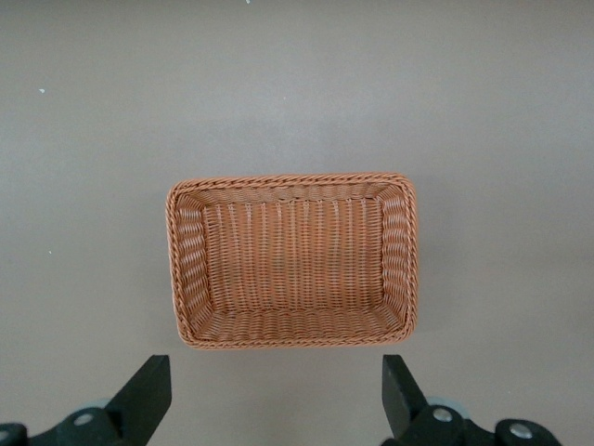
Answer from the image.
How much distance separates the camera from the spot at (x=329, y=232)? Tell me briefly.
551 mm.
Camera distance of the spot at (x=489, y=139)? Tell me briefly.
About 538 mm from the camera.
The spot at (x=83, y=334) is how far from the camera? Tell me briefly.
About 570 mm.
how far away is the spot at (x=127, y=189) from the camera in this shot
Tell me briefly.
The depth is 544 mm.
